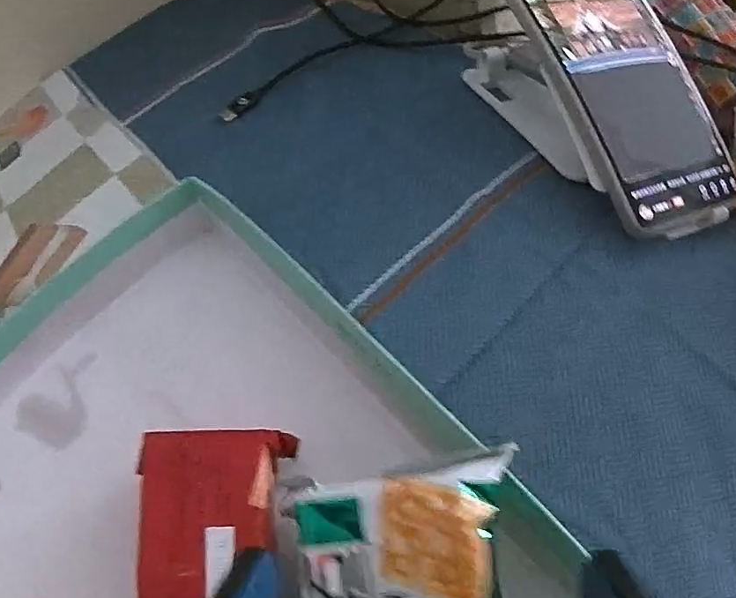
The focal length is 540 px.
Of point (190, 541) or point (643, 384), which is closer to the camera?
point (190, 541)

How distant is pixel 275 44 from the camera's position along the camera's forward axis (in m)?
0.342

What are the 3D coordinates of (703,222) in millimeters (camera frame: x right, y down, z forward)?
(148, -41, 210)

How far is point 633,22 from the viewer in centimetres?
21.6

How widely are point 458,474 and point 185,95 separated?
29.6 cm

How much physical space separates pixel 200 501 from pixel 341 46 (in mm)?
289

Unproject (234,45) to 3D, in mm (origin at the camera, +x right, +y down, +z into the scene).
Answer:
(-96, -184, 351)

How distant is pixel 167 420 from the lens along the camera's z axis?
18.8 cm

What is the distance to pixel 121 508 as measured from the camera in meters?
0.171

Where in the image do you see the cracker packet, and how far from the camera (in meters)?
[405, 592], 0.113 meters

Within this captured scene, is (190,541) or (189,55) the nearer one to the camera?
(190,541)

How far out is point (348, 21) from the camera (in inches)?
13.81

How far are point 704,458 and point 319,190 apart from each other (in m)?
0.197

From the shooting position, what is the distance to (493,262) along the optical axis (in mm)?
215

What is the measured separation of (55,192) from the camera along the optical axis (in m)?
0.283

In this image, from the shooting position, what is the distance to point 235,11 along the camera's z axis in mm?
390

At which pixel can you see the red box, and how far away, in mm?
(197,520), 138 mm

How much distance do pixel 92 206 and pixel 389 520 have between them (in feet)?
0.787

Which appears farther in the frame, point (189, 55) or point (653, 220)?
point (189, 55)
